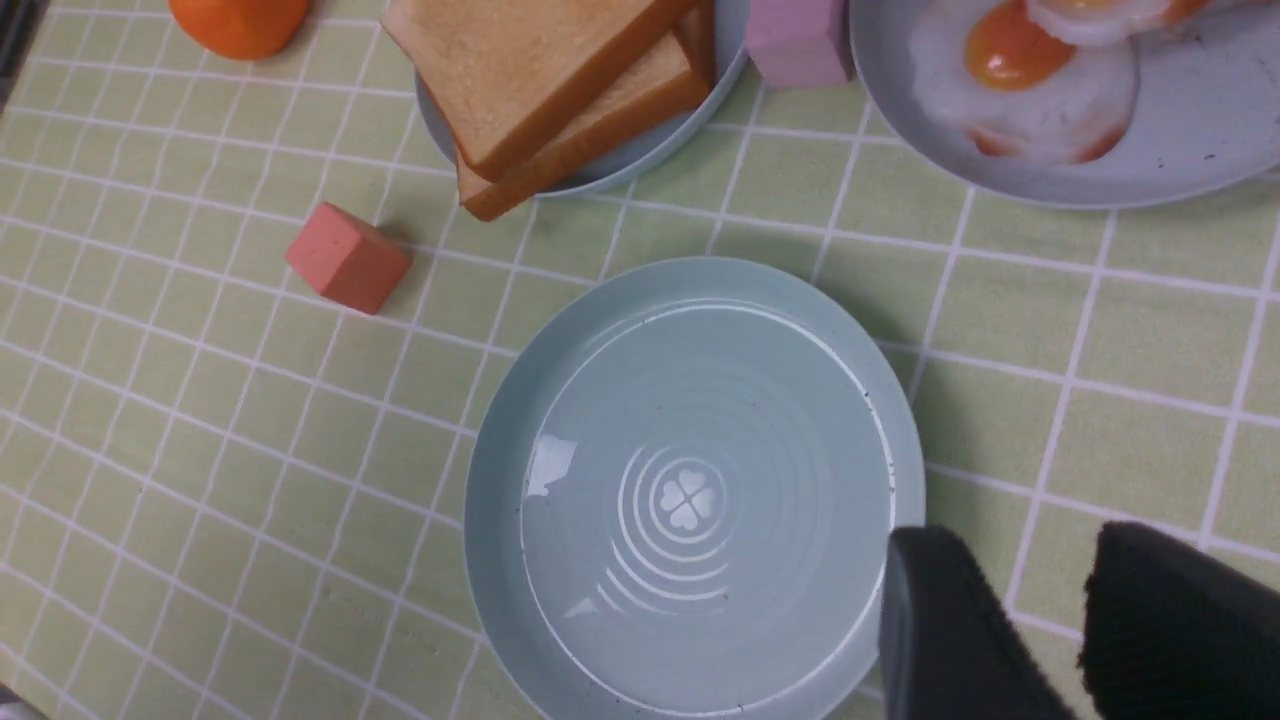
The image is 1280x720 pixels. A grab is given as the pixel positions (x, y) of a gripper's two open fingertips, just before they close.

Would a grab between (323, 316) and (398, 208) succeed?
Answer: Yes

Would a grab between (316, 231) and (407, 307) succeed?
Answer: Yes

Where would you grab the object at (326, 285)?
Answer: [[317, 310], [406, 213]]

